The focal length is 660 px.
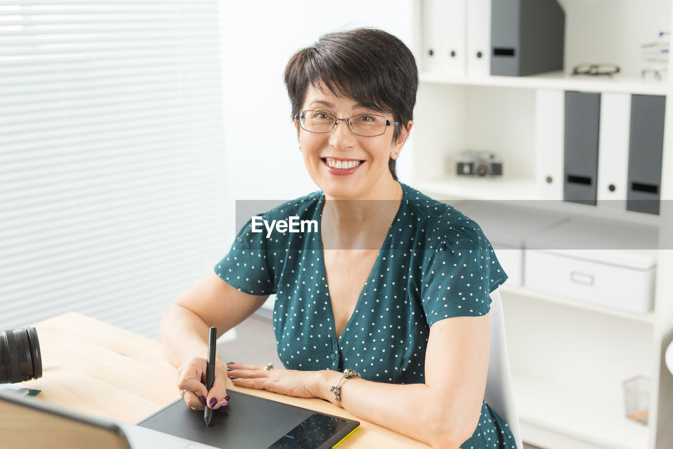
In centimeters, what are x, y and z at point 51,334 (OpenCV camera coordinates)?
(-62, 24, 145)

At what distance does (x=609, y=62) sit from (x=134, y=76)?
6.22ft

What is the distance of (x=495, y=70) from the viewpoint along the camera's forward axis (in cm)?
215

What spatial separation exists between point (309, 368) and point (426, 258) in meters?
0.34

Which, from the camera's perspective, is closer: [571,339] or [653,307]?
[653,307]

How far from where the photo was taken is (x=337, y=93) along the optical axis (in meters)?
1.29

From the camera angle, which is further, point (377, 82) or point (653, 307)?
point (653, 307)

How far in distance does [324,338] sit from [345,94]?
1.63ft

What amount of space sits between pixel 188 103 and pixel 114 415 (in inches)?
86.1

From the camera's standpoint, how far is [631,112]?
1868 mm

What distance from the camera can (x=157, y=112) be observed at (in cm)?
298

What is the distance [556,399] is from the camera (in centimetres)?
241

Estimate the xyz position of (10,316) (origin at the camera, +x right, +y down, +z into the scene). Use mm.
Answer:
(-1257, 353, 2559)

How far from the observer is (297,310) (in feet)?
4.69

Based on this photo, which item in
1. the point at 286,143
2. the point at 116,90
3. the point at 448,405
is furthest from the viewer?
the point at 286,143

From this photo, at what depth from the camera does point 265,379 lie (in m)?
1.22

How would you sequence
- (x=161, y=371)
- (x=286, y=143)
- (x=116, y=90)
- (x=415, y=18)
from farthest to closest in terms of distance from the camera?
1. (x=286, y=143)
2. (x=116, y=90)
3. (x=415, y=18)
4. (x=161, y=371)

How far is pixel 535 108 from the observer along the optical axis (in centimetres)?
239

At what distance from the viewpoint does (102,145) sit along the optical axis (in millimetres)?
2791

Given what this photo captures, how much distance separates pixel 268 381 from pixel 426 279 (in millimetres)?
351

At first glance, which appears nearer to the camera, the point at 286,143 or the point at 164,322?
the point at 164,322

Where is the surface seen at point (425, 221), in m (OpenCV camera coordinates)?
(0.18, -0.01, 1.36)

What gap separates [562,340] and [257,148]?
1.79 meters
